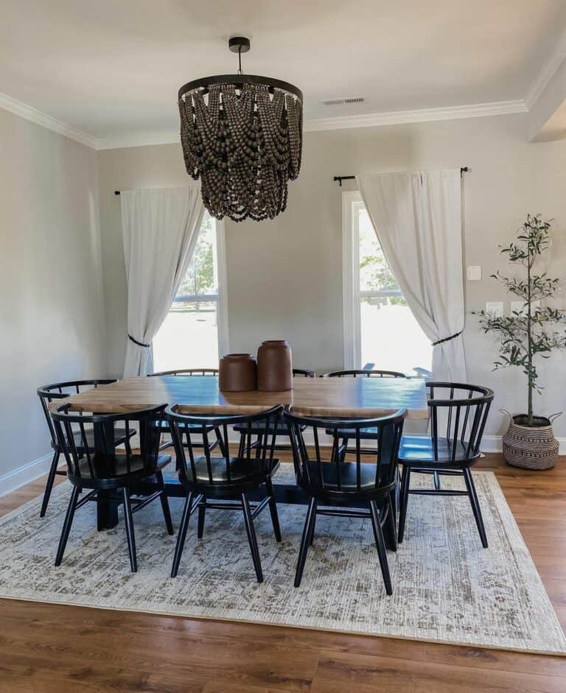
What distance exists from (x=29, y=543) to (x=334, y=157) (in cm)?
345

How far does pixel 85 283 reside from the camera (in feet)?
15.4

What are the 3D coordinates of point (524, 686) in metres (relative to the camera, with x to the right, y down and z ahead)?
(0.79, 1.11, 1.84)

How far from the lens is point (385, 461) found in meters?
2.55

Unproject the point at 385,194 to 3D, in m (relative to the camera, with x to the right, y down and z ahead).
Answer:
(0.80, -1.18, 4.34)

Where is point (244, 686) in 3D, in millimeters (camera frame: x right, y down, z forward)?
(-129, 1138, 1873)

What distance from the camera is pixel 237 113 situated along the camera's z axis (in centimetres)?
250

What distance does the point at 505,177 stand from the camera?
13.9 ft

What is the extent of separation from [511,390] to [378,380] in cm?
158

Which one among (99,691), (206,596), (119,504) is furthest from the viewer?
(119,504)

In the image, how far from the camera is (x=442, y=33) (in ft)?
9.78

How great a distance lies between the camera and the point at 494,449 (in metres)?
4.45

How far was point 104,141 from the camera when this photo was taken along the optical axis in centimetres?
481

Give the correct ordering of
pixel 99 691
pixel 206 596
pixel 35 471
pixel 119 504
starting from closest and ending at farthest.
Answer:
pixel 99 691
pixel 206 596
pixel 119 504
pixel 35 471

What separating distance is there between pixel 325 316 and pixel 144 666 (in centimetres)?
307

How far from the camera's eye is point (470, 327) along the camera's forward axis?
14.4 feet

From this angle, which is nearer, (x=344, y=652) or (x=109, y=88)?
(x=344, y=652)

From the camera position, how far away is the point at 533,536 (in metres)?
2.90

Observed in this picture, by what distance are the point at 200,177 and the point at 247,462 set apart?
150cm

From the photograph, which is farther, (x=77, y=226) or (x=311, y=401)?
(x=77, y=226)

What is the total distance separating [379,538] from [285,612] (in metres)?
0.49

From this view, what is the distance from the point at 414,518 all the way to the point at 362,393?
825mm

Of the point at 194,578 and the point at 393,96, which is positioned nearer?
the point at 194,578
